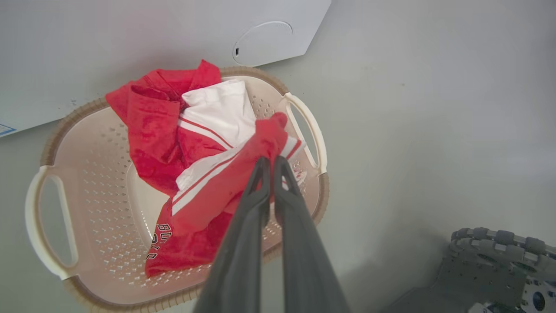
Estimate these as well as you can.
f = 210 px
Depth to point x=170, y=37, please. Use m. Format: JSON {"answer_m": 0.28}
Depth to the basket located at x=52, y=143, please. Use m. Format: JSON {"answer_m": 0.22}
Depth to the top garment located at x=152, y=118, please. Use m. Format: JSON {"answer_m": 0.25}
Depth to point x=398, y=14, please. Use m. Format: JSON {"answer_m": 0.59}
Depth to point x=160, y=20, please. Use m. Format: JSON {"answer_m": 0.25}
